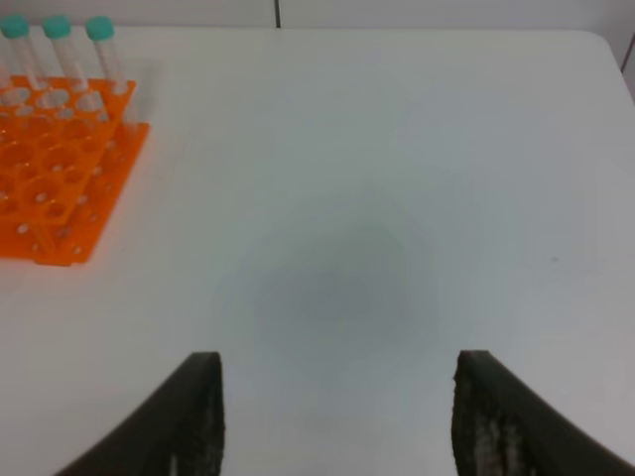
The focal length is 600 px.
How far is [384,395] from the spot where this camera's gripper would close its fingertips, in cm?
28.2

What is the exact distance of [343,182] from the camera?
52.5cm

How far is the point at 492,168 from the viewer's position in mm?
535

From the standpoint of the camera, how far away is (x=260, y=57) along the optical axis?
659mm

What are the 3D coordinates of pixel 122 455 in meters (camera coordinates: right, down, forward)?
(-0.026, 0.029, 0.081)

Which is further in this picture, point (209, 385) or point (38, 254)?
point (38, 254)

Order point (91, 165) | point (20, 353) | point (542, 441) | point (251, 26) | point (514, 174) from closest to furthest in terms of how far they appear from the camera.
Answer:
point (542, 441) < point (20, 353) < point (91, 165) < point (514, 174) < point (251, 26)

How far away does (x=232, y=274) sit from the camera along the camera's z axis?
0.459 m

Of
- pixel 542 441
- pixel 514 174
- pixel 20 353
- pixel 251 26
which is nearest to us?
pixel 542 441

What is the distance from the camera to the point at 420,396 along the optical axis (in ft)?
1.279

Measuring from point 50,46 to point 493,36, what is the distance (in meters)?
0.493

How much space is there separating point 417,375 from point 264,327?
110 millimetres

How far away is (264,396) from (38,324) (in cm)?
17.3

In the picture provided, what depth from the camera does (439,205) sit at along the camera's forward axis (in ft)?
1.655

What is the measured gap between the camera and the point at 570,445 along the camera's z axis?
0.274ft

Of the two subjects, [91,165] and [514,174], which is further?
[514,174]

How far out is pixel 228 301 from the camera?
1.450ft

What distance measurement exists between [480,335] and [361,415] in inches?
4.03

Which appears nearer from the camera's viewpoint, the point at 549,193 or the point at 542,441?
the point at 542,441

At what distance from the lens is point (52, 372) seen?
40.6 centimetres

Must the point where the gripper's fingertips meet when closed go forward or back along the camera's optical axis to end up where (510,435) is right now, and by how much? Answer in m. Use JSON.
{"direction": "back", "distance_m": 0.030}

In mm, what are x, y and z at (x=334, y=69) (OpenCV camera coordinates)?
(16, -179, 641)

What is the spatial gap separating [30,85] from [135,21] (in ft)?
0.719

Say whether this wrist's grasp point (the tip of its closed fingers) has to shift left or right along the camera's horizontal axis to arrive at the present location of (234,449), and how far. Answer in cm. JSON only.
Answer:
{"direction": "left", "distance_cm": 5.4}

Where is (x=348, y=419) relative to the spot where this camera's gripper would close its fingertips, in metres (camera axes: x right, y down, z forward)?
(0.016, 0.083, 0.260)

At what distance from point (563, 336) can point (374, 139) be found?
0.807ft

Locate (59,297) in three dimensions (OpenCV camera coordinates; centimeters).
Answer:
(-19.2, 4.3, 44.8)
